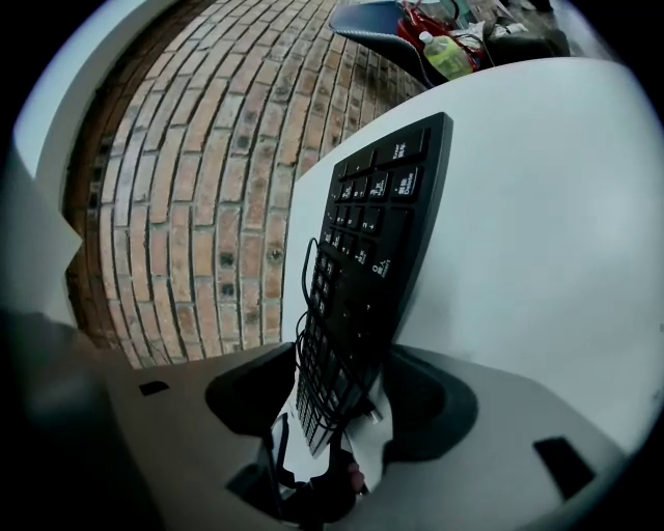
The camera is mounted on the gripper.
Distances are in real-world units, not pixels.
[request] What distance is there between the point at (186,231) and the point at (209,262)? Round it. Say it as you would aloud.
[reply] ten centimetres
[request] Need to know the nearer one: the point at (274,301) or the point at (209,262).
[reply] the point at (209,262)
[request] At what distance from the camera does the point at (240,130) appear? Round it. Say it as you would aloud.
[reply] thirty centimetres
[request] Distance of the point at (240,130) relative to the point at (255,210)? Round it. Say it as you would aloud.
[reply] twenty-three centimetres
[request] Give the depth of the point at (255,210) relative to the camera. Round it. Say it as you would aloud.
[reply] thirty-seven centimetres
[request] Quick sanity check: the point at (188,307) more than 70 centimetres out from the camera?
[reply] no
